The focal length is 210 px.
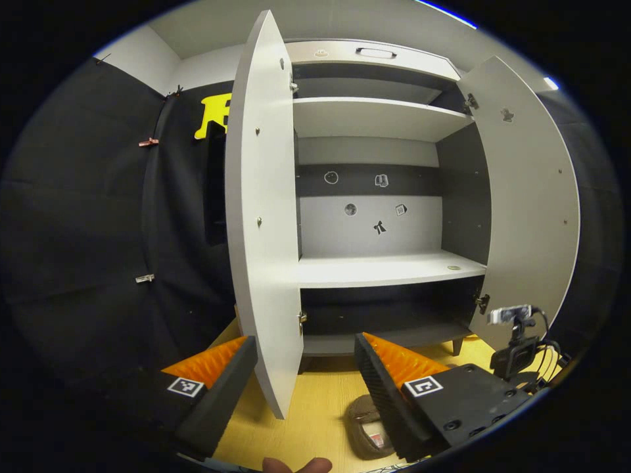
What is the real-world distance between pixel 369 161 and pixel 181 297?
1.016 meters

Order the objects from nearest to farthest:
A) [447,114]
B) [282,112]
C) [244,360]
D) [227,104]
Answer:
1. [244,360]
2. [282,112]
3. [447,114]
4. [227,104]

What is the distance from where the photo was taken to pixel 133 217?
633mm

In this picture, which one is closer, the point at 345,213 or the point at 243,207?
the point at 243,207

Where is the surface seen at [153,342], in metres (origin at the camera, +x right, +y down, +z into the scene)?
(-0.735, 0.554, 0.622)

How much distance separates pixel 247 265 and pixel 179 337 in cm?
100.8

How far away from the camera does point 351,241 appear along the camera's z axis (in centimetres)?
66.9

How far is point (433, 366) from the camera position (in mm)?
81

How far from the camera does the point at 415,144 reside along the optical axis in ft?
2.044

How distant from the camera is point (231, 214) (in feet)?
0.497

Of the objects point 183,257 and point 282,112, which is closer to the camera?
point 282,112

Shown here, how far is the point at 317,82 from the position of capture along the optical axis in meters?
0.488

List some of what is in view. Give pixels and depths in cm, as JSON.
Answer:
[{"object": "cabinet", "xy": [385, 269], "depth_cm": 46.1}]

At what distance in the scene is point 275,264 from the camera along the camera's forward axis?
237 mm

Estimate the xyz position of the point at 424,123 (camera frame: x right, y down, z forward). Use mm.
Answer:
(325, -374, 470)

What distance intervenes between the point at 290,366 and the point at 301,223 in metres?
0.483

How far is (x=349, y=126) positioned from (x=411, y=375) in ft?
2.138

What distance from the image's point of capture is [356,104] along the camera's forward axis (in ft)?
1.321
